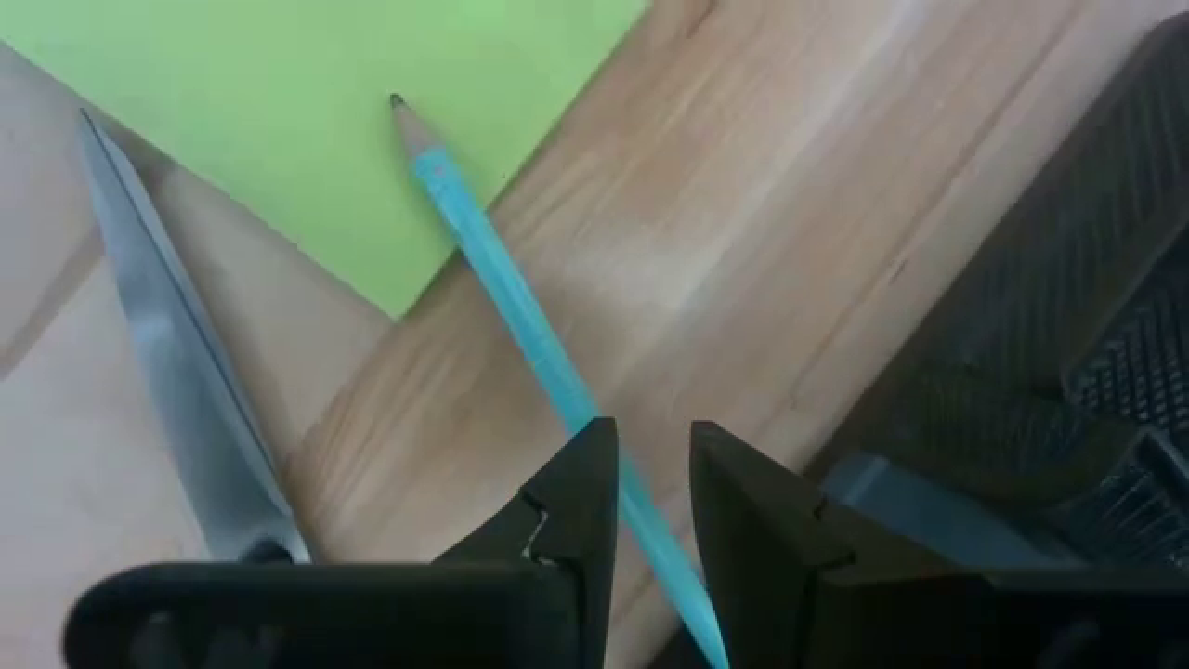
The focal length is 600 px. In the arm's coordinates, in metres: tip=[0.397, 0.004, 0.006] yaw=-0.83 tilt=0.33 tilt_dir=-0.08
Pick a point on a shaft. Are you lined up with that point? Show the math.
Shaft: pixel (556, 374)
Where the gripper would land: (623, 411)
Offset right in the image ≈ -0.015 m
Offset up in the image ≈ 0.010 m
Image right, in the arm's axes = (cos(yaw), sin(yaw)) = (cos(-0.83), sin(-0.83)) = (0.675, -0.738)
Image up, in the arm's axes = (-sin(yaw), cos(yaw)) = (0.738, 0.675)
Move = offset right · image right + offset up · image up = -0.015 · (0.675, -0.738) + 0.010 · (0.738, 0.675) = (-0.003, 0.018) m
Goal = tip + move = (0.397, 0.004) + (-0.003, 0.018) = (0.394, 0.022) m
Length of the move = √((-0.003)² + 0.018²) = 0.018 m
Lined up (within 0.02 m)? 0.018 < 0.02, so yes
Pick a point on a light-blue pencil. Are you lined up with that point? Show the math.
Light-blue pencil: pixel (502, 279)
Where the gripper would land: (623, 411)
Offset right in the image ≈ -0.025 m
Offset up in the image ≈ 0.029 m
Image right, in the arm's axes = (cos(yaw), sin(yaw)) = (cos(-0.83), sin(-0.83)) = (0.675, -0.738)
Image up, in the arm's axes = (-sin(yaw), cos(yaw)) = (0.738, 0.675)
Move = offset right · image right + offset up · image up = -0.025 · (0.675, -0.738) + 0.029 · (0.738, 0.675) = (0.005, 0.038) m
Goal = tip + move = (0.397, 0.004) + (0.005, 0.038) = (0.402, 0.042) m
Length of the move = √(0.005² + 0.038²) = 0.038 m
Lined up (within 0.02 m)? 0.038 ≥ 0.02, so no
